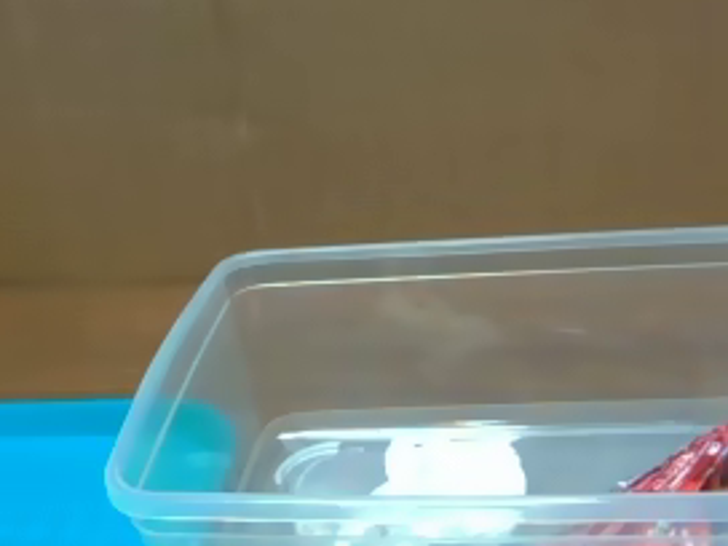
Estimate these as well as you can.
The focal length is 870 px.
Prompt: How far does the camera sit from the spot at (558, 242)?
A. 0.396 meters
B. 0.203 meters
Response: A.

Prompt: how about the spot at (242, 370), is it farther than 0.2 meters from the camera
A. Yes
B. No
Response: A.

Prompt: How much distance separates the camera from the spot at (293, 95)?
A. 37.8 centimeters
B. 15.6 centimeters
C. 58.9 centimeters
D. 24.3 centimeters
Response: C.

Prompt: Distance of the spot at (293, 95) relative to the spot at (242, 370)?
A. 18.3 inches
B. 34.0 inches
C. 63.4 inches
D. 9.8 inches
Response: D.

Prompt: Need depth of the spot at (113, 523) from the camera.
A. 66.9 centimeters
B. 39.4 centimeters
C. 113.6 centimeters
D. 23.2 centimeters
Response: B.

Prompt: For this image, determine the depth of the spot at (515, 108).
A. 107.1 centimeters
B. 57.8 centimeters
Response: B.

